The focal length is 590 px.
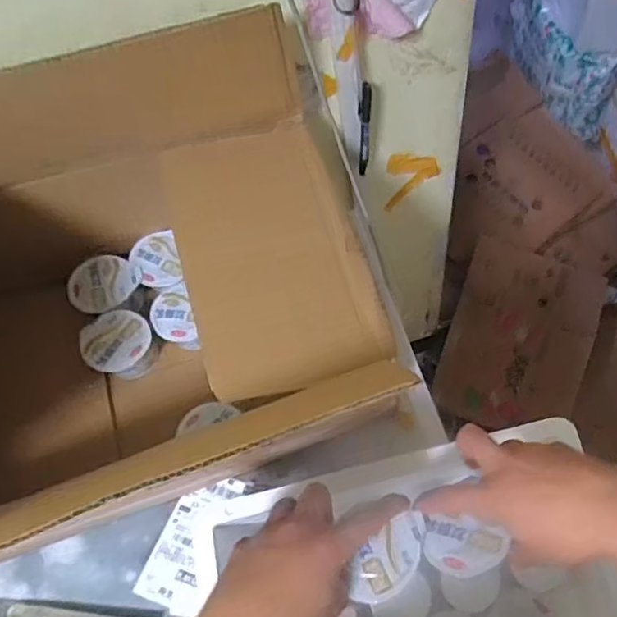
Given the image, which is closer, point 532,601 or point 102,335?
point 532,601

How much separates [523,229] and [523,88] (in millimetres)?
480

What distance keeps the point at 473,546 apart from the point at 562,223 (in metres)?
1.225

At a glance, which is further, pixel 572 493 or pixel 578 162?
pixel 578 162

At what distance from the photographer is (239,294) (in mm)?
562

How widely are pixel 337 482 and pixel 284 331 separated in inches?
5.50

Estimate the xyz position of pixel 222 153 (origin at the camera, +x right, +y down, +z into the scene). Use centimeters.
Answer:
(-7.5, -15.1, 62.1)

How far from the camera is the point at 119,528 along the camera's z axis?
2.144 feet

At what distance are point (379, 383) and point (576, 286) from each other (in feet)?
3.299

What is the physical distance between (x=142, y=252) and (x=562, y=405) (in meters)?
1.037

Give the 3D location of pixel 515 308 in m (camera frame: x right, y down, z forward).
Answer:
(0.502, 0.000, 1.350)

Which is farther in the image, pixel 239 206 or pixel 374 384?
pixel 239 206

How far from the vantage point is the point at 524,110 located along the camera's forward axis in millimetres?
1647

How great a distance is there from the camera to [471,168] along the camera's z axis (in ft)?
4.986

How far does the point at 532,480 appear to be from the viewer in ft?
1.174

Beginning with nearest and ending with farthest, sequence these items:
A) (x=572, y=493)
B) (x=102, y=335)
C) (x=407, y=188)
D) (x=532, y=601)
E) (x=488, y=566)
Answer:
(x=572, y=493) → (x=488, y=566) → (x=532, y=601) → (x=102, y=335) → (x=407, y=188)

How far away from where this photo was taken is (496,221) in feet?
4.832

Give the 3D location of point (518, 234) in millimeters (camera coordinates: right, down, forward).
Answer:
(548, -192, 1460)

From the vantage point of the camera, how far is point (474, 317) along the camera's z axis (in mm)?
1373

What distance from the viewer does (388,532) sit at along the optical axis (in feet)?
1.433

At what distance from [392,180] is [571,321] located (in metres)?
0.744

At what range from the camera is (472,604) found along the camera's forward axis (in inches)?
20.30

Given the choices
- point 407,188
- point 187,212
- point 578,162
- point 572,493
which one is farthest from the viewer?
point 578,162
